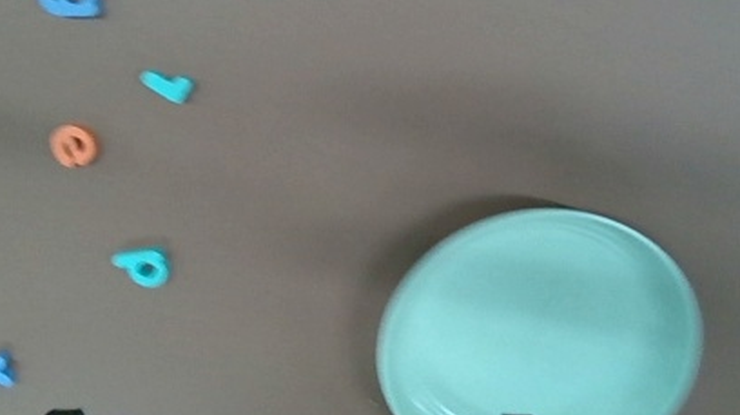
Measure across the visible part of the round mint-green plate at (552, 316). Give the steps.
True size: about 19.9 cm
Edges: (378, 343), (701, 343)
Size in pixels = 701 - 378 = 323 px
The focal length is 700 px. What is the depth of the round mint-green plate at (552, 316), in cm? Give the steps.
Distance = focal length * true size / size in pixels = 700 * 19.9 / 323 = 43.1 cm
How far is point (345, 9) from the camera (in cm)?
39.8
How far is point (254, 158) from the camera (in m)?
0.43
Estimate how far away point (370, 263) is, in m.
0.45
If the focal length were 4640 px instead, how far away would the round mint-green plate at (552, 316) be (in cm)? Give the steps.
Distance = focal length * true size / size in pixels = 4640 * 19.9 / 323 = 285.9 cm
